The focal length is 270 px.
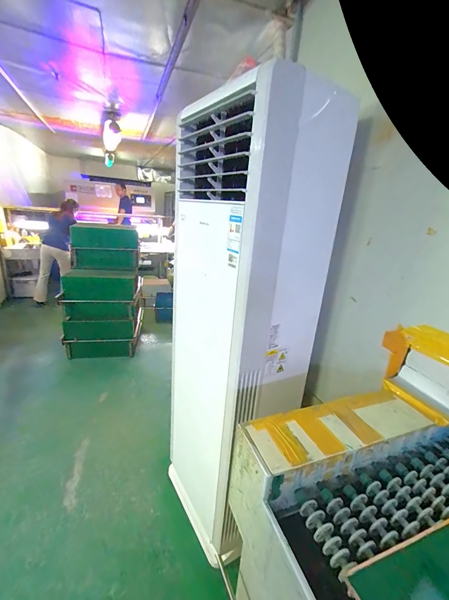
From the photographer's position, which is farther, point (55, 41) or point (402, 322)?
point (55, 41)

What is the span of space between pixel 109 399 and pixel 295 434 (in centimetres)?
212.6

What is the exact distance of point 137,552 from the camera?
1339 mm

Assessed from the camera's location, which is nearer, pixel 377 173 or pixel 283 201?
pixel 283 201

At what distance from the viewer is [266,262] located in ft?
2.860

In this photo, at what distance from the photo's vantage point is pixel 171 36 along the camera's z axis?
152.6cm

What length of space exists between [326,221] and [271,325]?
1.287 ft

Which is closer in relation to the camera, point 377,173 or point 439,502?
point 439,502

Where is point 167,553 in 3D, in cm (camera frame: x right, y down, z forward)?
(-27.7, 122.8, 133.4)

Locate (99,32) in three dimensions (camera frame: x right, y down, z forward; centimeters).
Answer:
(-66.3, -141.1, 145.1)

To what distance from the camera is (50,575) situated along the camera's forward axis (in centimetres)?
121.4

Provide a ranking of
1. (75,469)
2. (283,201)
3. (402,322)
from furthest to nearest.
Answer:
1. (75,469)
2. (402,322)
3. (283,201)

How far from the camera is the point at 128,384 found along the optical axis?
255.3 cm

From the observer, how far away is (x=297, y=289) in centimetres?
93.5

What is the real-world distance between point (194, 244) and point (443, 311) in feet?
3.214

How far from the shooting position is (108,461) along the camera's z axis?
69.42 inches

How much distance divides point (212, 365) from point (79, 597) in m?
1.115

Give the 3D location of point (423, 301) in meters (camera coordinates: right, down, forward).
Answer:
(0.606, 0.006, 0.835)

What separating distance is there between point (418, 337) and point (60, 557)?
1.789 metres

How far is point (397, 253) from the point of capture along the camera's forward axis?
88.9cm

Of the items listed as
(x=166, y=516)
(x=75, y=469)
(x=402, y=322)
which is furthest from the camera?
(x=75, y=469)

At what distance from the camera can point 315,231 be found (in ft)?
2.958

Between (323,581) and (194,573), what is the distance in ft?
3.621
